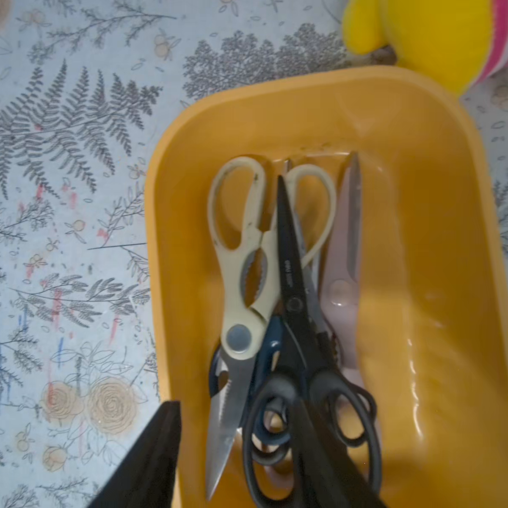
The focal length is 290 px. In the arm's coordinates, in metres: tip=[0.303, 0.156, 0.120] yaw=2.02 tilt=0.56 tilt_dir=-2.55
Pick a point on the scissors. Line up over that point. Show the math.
Scissors: at (246, 321)
Going straight down, the gripper lands at: (248, 357)
Offset right in the image ≈ -0.002 m
Offset up in the image ≈ 0.020 m
Image right, in the arm's axes = (cos(yaw), sin(yaw)) = (cos(2.02), sin(2.02)) = (-0.434, 0.901)
Image up, in the arm's axes = (-sin(yaw), cos(yaw)) = (-0.901, -0.434)
Move = offset right × image right + offset up × image up = -0.002 × (-0.434, 0.901) + 0.020 × (-0.901, -0.434) = (-0.017, -0.010) m
New position = tip + move = (0.303, 0.156) + (-0.017, -0.010) = (0.286, 0.146) m
Distance to move = √((-0.017)² + (-0.010)²) = 0.01972 m
Lined up to begin with (within 0.02 m)? 0.01972 < 0.02, so yes
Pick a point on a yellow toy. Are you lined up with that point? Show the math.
Yellow toy: at (452, 39)
Going straight down, the gripper lands at: (248, 357)
Offset right in the image ≈ 0.101 m
Offset up in the image ≈ 0.151 m
Image right, in the arm's axes = (cos(yaw), sin(yaw)) = (cos(2.02), sin(2.02)) = (-0.434, 0.901)
Image up, in the arm's axes = (-sin(yaw), cos(yaw)) = (-0.901, -0.434)
Move = offset right × image right + offset up × image up = 0.101 × (-0.434, 0.901) + 0.151 × (-0.901, -0.434) = (-0.180, 0.025) m
New position = tip + move = (0.303, 0.156) + (-0.180, 0.025) = (0.123, 0.181) m
Distance to move = √((-0.180)² + 0.025²) = 0.182 m
Lined up (within 0.02 m)? 0.182 ≥ 0.02, so no
